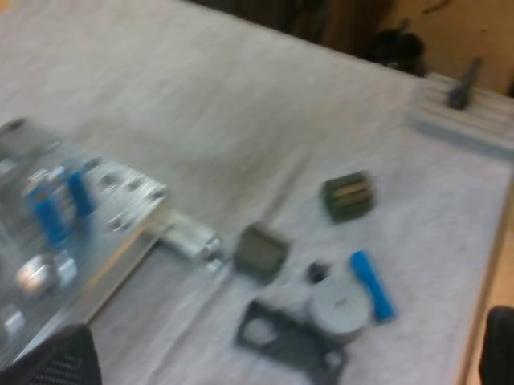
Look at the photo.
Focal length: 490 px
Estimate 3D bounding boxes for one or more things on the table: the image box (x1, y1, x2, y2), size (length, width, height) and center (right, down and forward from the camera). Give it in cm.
- dark green block: [234, 223, 290, 282]; [4.1, 3.8, 3.1]; [0.4, 5.6, 41.6] cm
- dark green block: [322, 172, 374, 222]; [4.2, 3.3, 3.2]; [8.5, 0.8, 45.5] cm

